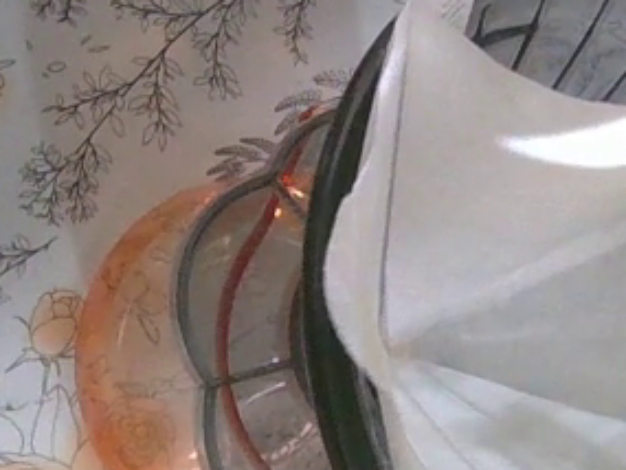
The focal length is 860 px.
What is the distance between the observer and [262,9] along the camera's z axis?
0.282 m

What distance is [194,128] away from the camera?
0.266 metres

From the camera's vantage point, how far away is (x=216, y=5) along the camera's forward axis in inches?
10.84

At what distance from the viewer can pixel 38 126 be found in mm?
247

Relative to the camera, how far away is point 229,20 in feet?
0.906

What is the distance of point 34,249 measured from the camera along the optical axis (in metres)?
0.241

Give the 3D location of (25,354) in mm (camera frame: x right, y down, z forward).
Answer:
(-79, 33, 236)

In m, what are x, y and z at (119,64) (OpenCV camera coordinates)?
(-0.058, -0.052, 0.259)

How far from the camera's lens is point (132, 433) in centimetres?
24.4

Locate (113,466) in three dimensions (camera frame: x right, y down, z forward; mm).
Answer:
(-56, 65, 240)

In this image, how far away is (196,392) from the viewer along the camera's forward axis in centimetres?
25.2

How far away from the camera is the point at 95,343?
0.243 m
